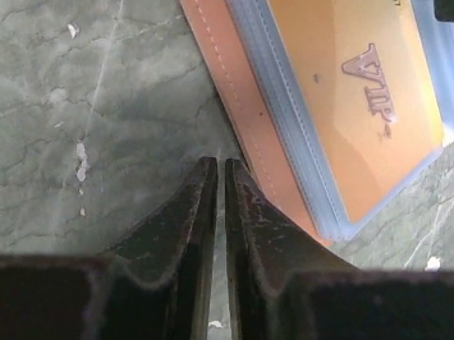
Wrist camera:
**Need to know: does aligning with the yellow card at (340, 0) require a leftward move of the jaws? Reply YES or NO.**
NO

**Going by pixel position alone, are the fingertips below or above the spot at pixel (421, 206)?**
above

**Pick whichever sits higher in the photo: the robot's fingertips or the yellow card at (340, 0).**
the yellow card at (340, 0)

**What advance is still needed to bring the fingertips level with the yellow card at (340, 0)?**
3.8 centimetres

